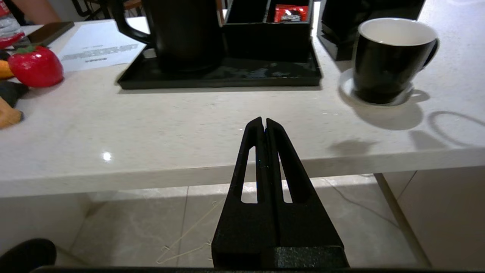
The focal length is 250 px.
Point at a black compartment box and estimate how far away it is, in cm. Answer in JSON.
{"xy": [262, 39], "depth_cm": 47.0}
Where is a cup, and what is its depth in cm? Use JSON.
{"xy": [396, 46], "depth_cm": 28.9}
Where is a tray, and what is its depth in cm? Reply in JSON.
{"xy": [240, 72], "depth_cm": 45.0}
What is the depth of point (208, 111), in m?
0.38
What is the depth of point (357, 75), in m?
0.35
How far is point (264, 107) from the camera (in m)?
0.38
